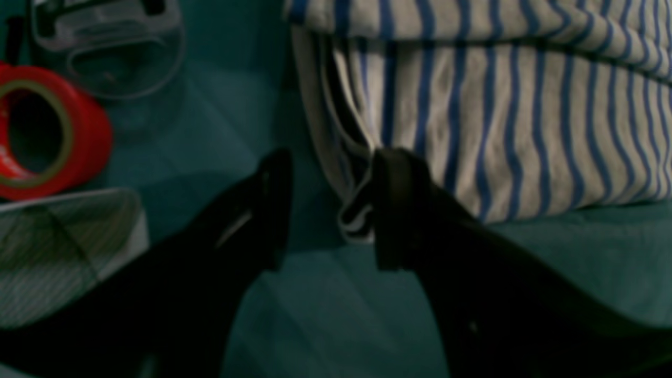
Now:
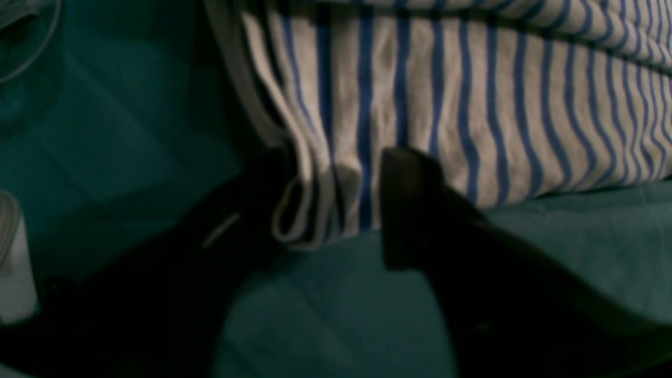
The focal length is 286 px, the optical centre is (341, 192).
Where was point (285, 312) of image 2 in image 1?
[340, 300]
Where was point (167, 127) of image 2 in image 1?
[257, 140]
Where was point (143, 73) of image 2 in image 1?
[242, 96]
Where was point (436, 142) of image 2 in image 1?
[482, 157]
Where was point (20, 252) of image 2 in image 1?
[143, 237]
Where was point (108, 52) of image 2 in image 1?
[217, 79]
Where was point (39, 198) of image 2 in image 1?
[157, 195]
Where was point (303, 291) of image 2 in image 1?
[355, 283]
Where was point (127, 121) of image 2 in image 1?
[227, 135]
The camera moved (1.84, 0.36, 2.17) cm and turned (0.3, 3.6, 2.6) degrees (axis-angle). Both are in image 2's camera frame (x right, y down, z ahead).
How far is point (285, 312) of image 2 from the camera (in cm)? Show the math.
Match in image 1: (340, 300)
Lens distortion: small
With the camera's turn undone = (340, 300) rotated by (-0.3, -3.6, -2.6) degrees = (327, 302)
Parallax in x = 327 - 285 = 42 px
Pixels from centre = 327 - 341 = -14 px
Depth = (focal length × move right - pixels from centre × move ahead) / parallax = (286 × 1.84 - (-14) × 2.17) / 42 = (526.24 - (-30.38)) / 42 = 556.62 / 42 = 13.3 cm
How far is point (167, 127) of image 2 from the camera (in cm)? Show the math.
Match in image 1: (257, 140)
Lens distortion: small
With the camera's turn undone = (257, 140) rotated by (-0.3, -3.6, -2.6) degrees = (235, 145)
Parallax in x = 235 - 167 = 68 px
Pixels from centre = 235 - 341 = -106 px
Depth = (focal length × move right - pixels from centre × move ahead) / parallax = (286 × 1.84 - (-106) × 2.17) / 68 = (526.24 - (-230.02)) / 68 = 756.26 / 68 = 11.1 cm
